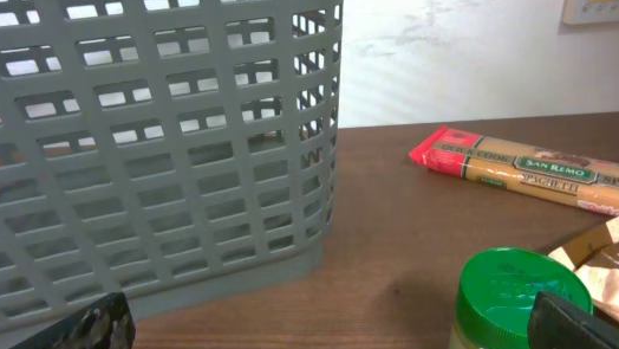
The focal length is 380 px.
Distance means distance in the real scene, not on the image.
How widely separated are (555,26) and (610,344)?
60.8 centimetres

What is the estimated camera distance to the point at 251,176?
26.1 centimetres

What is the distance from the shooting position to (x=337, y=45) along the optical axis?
0.797ft

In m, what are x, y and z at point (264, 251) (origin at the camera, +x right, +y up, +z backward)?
(-0.035, -0.061, -0.307)

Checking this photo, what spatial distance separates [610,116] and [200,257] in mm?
640

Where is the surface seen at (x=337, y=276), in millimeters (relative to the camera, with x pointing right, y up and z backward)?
(25, -90, -339)

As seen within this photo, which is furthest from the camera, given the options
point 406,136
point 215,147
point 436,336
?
point 406,136

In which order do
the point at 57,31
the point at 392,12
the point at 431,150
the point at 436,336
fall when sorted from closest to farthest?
1. the point at 57,31
2. the point at 436,336
3. the point at 431,150
4. the point at 392,12

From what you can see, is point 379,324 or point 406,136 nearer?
point 379,324

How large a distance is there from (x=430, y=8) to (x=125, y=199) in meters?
0.47

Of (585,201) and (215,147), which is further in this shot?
(585,201)

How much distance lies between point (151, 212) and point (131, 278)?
68 millimetres

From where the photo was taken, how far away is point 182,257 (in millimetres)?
287

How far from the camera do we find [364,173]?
0.49 m

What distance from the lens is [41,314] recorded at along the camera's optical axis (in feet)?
0.92

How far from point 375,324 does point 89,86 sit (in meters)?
0.24

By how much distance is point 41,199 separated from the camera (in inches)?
9.11

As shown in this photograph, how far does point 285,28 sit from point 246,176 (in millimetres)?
99

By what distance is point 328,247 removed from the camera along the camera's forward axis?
374mm

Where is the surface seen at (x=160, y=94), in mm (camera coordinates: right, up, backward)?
(-82, 44, -216)

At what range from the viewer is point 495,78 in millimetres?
573

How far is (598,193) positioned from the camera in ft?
1.19

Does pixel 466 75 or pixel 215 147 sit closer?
pixel 215 147
